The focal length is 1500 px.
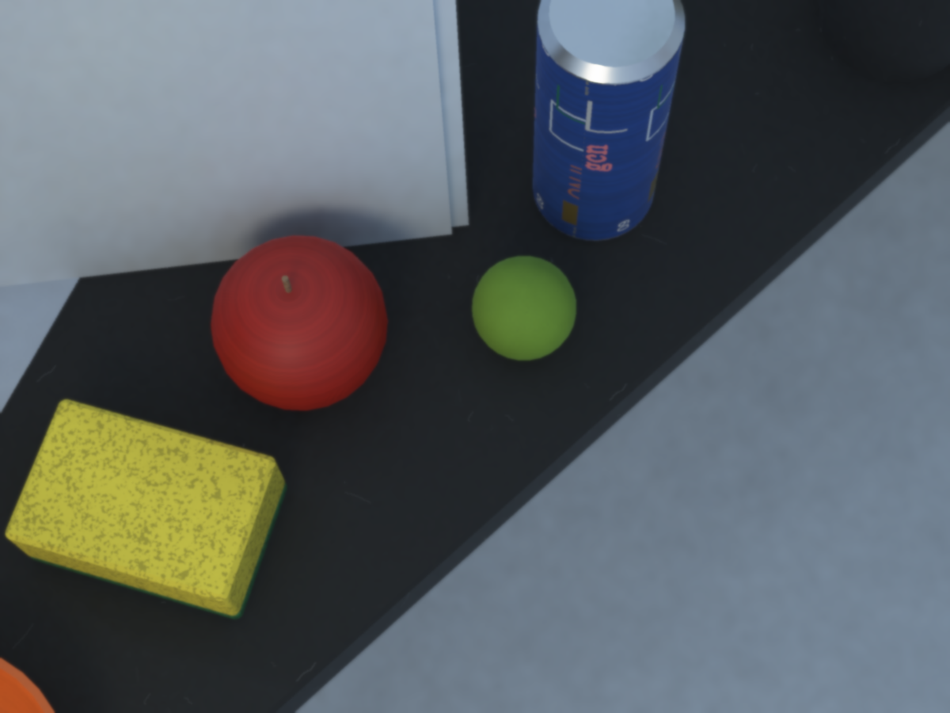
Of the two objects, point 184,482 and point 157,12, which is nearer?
point 157,12

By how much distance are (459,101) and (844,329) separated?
0.894 metres

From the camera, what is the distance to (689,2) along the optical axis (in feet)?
2.288

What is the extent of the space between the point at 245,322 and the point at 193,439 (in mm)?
51

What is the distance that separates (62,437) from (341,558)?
4.71 inches

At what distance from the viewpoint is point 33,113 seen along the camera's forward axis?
20.84 inches

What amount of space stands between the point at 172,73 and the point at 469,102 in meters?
0.193

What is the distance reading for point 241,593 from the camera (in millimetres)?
584

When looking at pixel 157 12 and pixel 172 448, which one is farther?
pixel 172 448

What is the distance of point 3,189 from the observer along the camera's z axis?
575 mm

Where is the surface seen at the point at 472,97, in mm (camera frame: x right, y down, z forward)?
(-1, -117, 681)

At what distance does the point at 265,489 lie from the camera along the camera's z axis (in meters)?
0.579

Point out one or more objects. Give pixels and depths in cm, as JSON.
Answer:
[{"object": "ball", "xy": [524, 307], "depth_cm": 59.7}, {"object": "can", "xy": [602, 110], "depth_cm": 54.9}]

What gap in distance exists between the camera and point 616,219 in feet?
2.077

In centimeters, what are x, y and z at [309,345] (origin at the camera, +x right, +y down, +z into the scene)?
(-6.3, -0.4, 57.4)

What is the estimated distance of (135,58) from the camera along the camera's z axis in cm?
50.6

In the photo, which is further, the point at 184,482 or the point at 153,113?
the point at 184,482

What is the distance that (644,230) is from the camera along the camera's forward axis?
25.77 inches
